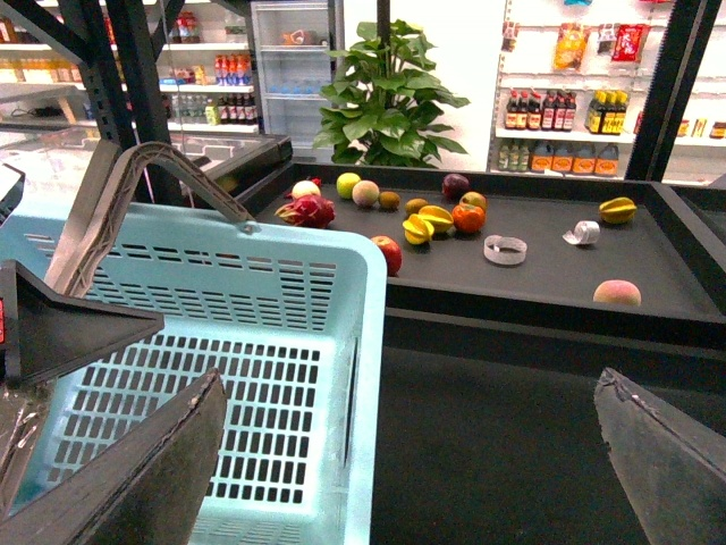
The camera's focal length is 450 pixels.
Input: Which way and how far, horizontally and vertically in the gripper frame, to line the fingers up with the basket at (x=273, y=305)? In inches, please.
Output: left: 4.2 inches, down: 8.0 inches
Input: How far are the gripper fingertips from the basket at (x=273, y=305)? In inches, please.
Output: about 15.9 inches
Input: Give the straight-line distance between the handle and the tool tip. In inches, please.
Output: about 10.2 inches
